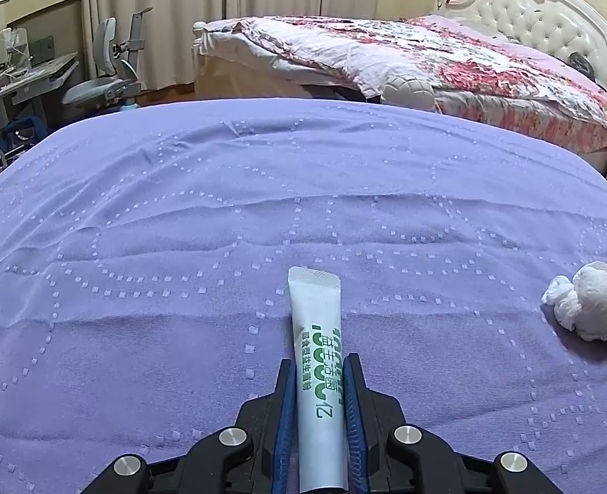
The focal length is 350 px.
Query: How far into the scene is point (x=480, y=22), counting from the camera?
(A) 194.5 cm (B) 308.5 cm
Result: (A)
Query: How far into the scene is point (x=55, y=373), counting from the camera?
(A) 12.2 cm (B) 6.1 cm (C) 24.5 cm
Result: (A)
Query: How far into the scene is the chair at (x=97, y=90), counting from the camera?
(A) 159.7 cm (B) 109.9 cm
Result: (A)
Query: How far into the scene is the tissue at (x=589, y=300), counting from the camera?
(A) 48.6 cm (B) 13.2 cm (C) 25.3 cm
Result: (B)
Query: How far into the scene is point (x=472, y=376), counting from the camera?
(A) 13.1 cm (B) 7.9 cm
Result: (A)
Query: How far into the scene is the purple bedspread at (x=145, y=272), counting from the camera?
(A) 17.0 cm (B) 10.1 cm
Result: (A)
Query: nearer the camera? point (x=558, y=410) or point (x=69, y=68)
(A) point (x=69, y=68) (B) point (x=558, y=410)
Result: (B)
